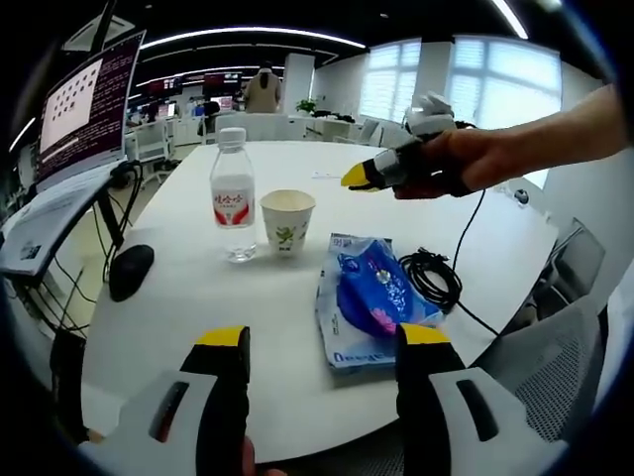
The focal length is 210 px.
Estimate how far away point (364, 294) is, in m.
0.22
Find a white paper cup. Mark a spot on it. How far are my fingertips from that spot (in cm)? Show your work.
Where the fingertips would meet: pixel (319, 317), depth ≈ 12.4 cm
White paper cup: pixel (282, 220), depth ≈ 25.4 cm
Forward = object depth - fingertip depth = 25.4 - 12.4 = 13.0 cm
Right of the fingertips ≈ -4.7 cm
Down from the fingertips ≈ -7.0 cm
Total distance = √(forward² + right² + down²) = √(13.0² + (-4.7)² + (-7.0)²) = 15.5 cm
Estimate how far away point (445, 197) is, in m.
0.63
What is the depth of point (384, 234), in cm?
38.3
